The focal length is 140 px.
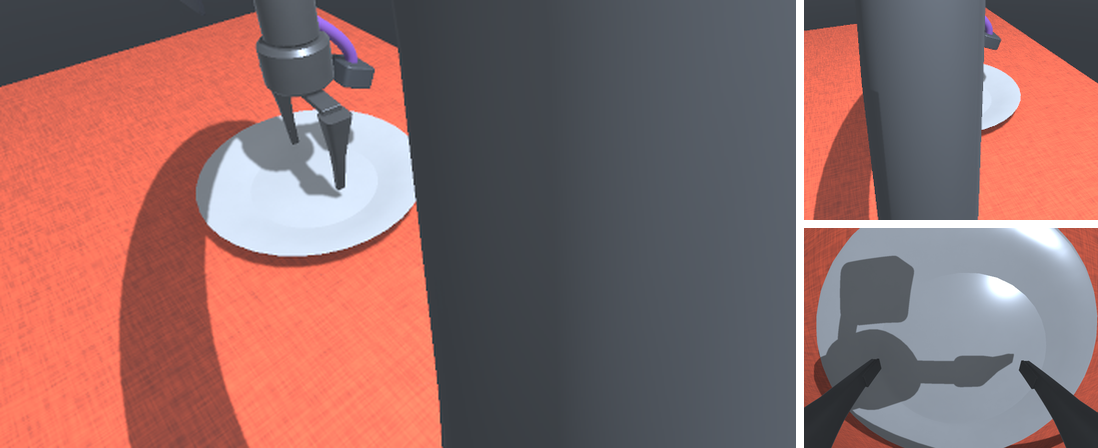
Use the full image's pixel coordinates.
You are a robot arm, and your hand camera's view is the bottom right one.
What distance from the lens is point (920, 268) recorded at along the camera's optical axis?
0.09 meters

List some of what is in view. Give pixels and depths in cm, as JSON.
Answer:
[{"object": "plate", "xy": [956, 329], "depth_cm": 10.5}]

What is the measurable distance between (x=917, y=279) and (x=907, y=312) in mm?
25

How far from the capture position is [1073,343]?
10.1 centimetres

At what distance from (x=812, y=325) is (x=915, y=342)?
0.401 feet

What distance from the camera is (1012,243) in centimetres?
7.5

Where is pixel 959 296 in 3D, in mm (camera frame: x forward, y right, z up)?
(97, 6, 29)

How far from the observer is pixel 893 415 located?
131mm

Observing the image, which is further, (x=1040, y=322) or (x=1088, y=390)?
(x=1088, y=390)

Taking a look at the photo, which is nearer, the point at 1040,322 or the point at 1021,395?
the point at 1040,322

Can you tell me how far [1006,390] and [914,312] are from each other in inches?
4.34

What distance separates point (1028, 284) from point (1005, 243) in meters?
0.03

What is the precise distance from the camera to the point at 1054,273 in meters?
0.08

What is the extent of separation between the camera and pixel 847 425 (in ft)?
0.53

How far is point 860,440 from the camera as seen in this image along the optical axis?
0.585 ft

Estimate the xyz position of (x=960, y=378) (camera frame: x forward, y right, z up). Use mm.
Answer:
(121, 8, -35)

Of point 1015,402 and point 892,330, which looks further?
point 1015,402

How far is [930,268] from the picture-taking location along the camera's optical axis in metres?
0.09
